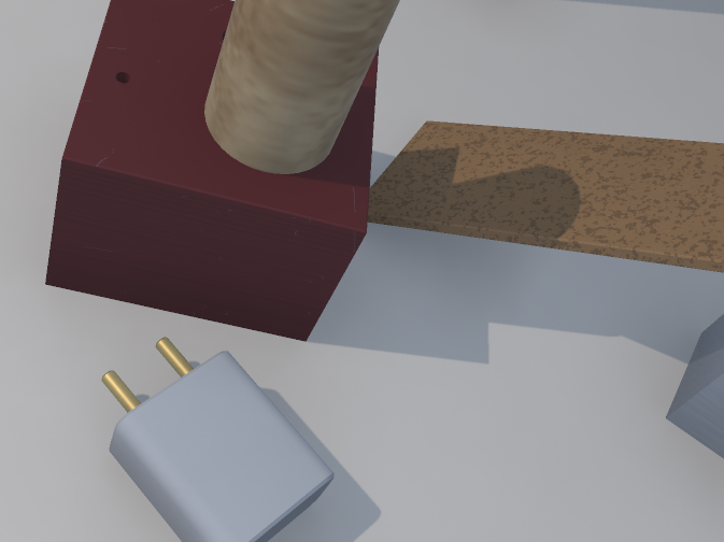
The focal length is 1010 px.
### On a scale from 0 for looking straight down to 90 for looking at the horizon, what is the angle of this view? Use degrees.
roughly 38 degrees

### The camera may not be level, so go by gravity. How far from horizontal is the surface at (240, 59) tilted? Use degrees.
roughly 90 degrees

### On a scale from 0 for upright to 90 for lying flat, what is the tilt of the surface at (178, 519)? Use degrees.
roughly 0 degrees

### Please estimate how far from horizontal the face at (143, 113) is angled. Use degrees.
roughly 0 degrees

